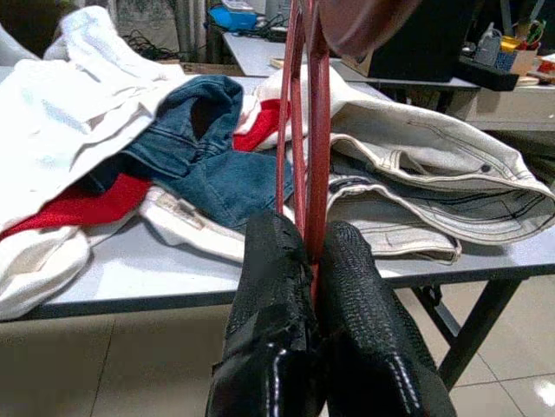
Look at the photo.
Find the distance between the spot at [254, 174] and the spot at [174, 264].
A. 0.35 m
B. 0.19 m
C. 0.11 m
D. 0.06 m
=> C
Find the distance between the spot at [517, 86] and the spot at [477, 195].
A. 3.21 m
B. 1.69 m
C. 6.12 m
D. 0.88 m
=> D
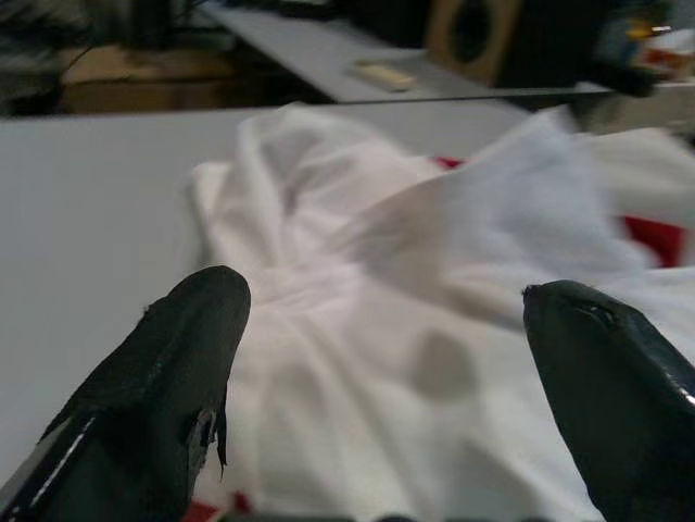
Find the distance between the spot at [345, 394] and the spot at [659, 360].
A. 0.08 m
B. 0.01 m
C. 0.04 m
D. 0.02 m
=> A
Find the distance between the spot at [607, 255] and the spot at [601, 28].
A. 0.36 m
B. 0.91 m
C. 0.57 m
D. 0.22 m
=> B
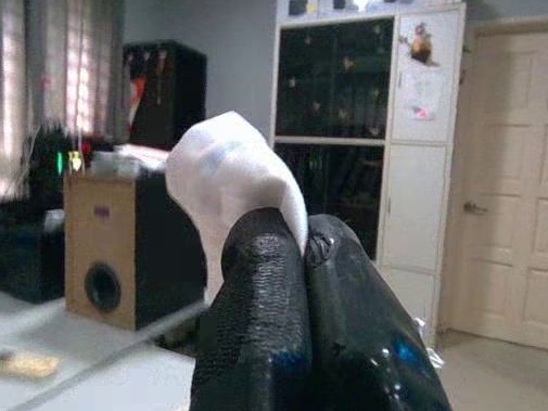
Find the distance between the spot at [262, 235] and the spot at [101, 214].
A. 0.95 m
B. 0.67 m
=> A
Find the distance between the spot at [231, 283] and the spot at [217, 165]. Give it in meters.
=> 0.04 m.
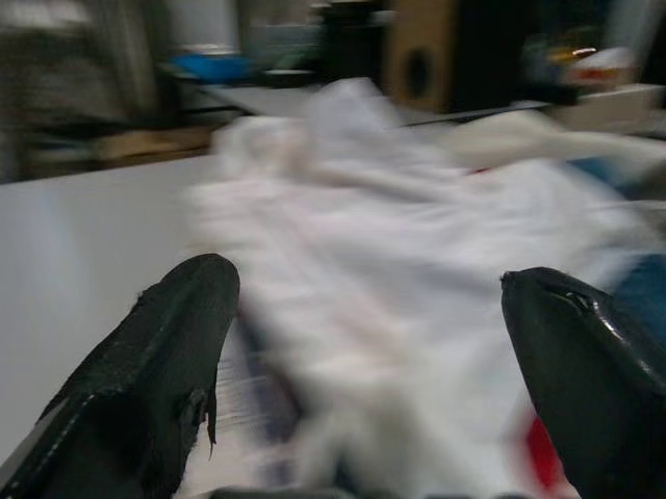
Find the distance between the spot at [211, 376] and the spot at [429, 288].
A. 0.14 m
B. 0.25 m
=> A
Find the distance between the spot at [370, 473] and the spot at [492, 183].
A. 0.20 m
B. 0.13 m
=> A
